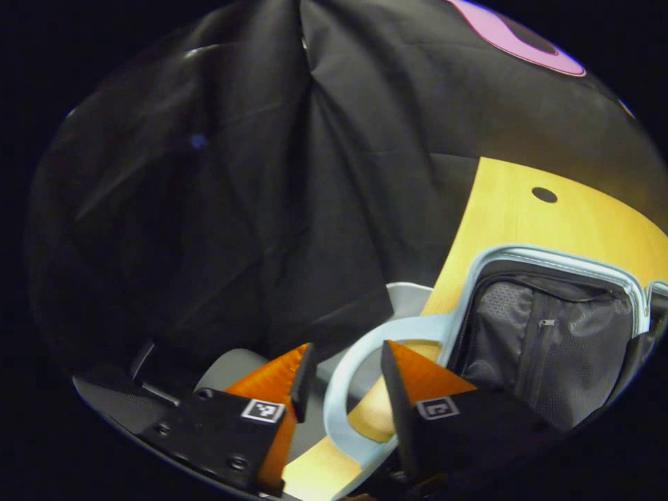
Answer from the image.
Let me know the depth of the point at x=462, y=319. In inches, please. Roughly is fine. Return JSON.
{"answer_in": 5}
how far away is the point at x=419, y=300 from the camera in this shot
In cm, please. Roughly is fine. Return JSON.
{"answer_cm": 98}
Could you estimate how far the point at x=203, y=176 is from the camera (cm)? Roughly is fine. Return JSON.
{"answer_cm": 37}
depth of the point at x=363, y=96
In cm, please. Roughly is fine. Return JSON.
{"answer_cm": 41}
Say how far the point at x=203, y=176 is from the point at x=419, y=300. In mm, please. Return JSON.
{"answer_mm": 1006}
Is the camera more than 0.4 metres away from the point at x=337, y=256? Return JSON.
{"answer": true}
